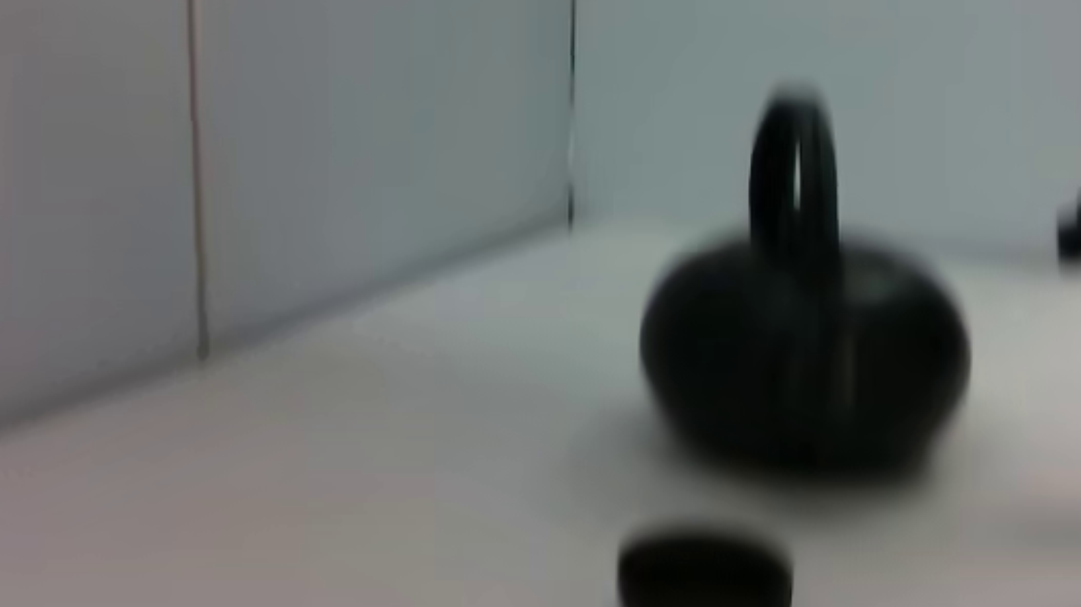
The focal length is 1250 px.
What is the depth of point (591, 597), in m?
0.404
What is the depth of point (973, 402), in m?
0.585
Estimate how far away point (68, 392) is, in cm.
58.0
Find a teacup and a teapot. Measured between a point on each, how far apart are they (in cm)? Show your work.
Teacup: at (704, 587), depth ≈ 38.0 cm
Teapot: at (805, 355), depth ≈ 45.1 cm
Gap in the image plane ≈ 7.4 cm
Depth gap = 45.1 - 38.0 = 7.1 cm
Distance = √(gap in the image plane² + depth gap²) = √(7.4² + 7.1²) = 10.3 cm
